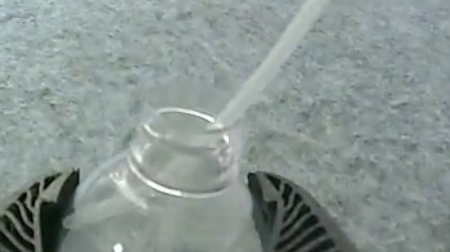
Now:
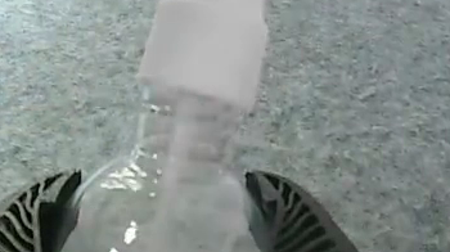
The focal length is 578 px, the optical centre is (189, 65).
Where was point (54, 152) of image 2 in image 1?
[83, 101]
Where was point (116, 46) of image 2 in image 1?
[156, 6]
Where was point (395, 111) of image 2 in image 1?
[425, 123]
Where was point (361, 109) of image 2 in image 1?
[392, 116]
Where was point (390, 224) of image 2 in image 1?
[405, 234]
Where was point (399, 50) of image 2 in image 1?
[437, 64]
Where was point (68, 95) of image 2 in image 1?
[103, 47]
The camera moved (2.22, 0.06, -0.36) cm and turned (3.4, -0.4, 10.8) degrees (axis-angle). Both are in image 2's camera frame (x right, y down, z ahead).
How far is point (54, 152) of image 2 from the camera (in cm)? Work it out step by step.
Same point in image 1: (83, 101)
Lens distortion: small
With the camera's turn undone = (83, 101) rotated by (-3.4, 0.4, -10.8) degrees = (98, 154)
Shift in x = 98 − 54 = 44 px
Pixels from centre = 98 − 189 = -91 px
Depth = (focal length × move right − pixels from centre × move ahead) / shift = (578 × 2.22 − (-91) × (-0.36)) / 44 = (1283.16 − 32.76) / 44 = 1250.4 / 44 = 28.4 cm
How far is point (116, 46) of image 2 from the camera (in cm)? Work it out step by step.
Same point in image 1: (156, 6)
Lens distortion: small
With the camera's turn undone = (156, 6) rotated by (-3.4, 0.4, -10.8) degrees = (153, 47)
Shift in x = 153 − 116 = 37 px
Pixels from centre = 153 − 189 = -36 px
Depth = (focal length × move right − pixels from centre × move ahead) / shift = (578 × 2.22 − (-36) × (-0.36)) / 37 = (1283.16 − 12.96) / 37 = 1270.2 / 37 = 34.3 cm
